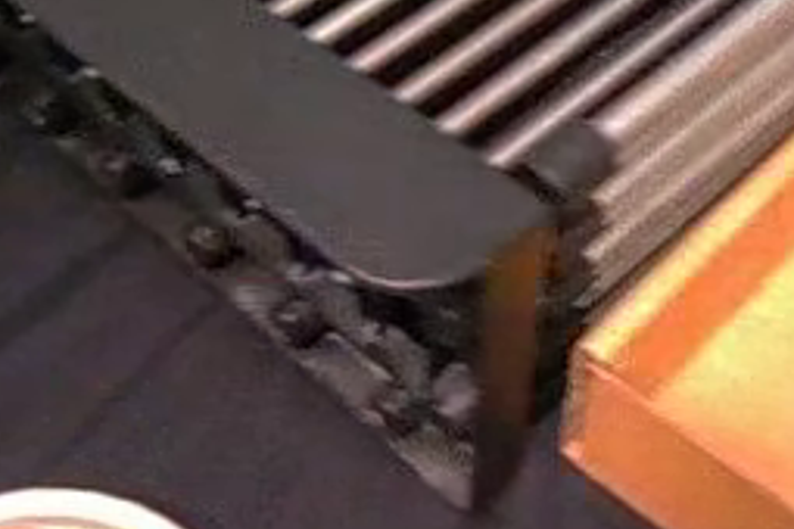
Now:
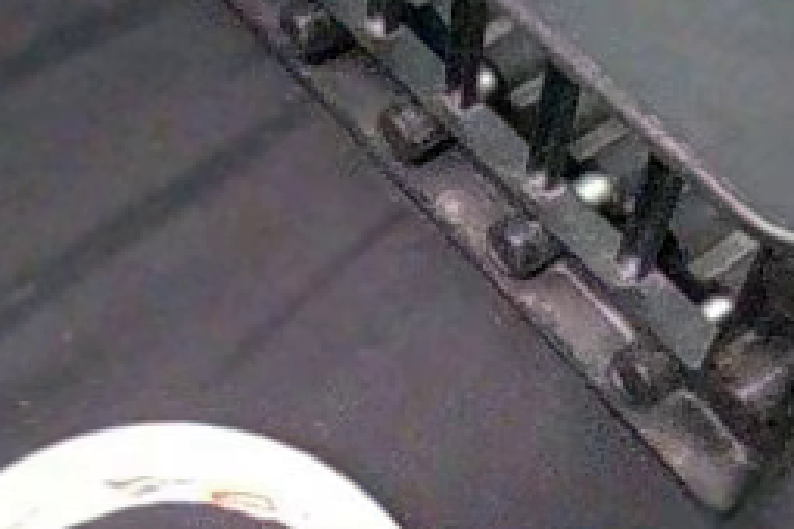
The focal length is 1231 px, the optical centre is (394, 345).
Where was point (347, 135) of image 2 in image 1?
[162, 251]
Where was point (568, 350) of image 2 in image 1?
[342, 399]
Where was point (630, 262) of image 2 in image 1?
[370, 324]
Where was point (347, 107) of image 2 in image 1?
[158, 229]
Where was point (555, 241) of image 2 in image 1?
[318, 315]
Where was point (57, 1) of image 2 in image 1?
out of view
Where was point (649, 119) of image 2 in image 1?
[293, 215]
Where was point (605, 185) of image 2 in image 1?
hidden
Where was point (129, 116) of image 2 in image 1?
out of view
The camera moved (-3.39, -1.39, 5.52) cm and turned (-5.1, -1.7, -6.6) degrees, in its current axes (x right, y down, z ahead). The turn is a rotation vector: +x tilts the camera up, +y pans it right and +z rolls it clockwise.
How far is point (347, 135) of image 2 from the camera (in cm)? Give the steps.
Match in image 1: (162, 251)
Lens distortion: small
With the camera's turn undone = (162, 251) rotated by (5.1, 1.7, 6.6) degrees = (216, 116)
Disparity in x = 216 − 347 = -131 px
Pixels from centre = 216 − 394 = -178 px
Depth = (focal length × move right − pixels from centre × move ahead) / disparity = (1231 × (-3.39) − (-178) × 5.52) / (-131) = (-4173.09 − (-982.56)) / (-131) = -3190.53 / (-131) = 24.4 cm
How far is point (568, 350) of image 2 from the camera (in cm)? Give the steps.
Match in image 1: (342, 399)
Lens distortion: small
With the camera's turn undone = (342, 399) rotated by (5.1, 1.7, 6.6) degrees = (379, 285)
Disparity in x = 379 − 568 = -189 px
Pixels from centre = 379 − 394 = -15 px
Depth = (focal length × move right − pixels from centre × move ahead) / disparity = (1231 × (-3.39) − (-15) × 5.52) / (-189) = (-4173.09 − (-82.8)) / (-189) = -4090.29 / (-189) = 21.6 cm
